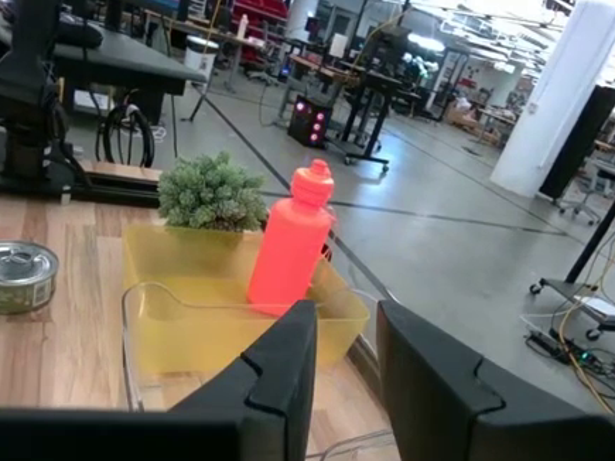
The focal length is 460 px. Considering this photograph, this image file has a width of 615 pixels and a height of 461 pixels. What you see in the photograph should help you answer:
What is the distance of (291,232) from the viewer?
1.731ft

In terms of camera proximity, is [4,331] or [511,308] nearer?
[4,331]

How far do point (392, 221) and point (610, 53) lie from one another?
3.48 metres

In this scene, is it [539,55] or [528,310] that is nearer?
[528,310]

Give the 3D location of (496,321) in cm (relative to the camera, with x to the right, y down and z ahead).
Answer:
(115.0, 55.5, 278.8)

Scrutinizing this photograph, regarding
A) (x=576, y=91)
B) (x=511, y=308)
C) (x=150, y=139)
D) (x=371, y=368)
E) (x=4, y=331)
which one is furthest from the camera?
(x=576, y=91)

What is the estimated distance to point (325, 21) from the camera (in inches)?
228.85

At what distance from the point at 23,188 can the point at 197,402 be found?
698 mm

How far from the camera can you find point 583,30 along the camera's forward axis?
5.15 m

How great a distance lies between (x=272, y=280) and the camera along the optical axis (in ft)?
1.83

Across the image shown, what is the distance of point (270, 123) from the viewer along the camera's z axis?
18.151ft

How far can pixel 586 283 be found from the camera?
134.95 inches

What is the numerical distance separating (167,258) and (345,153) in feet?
14.82

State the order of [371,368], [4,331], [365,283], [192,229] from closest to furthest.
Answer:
[4,331]
[371,368]
[192,229]
[365,283]

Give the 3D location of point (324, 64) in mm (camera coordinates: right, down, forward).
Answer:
(192, -1881, 5263)

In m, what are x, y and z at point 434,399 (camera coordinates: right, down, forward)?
(0.019, 0.026, 0.070)

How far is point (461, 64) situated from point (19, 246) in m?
6.44

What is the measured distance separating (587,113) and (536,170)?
898 mm

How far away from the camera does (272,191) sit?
3549 mm

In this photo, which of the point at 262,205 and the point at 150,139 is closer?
the point at 262,205

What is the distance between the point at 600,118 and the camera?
5573 mm

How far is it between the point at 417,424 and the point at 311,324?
0.087ft

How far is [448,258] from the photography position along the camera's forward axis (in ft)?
11.45
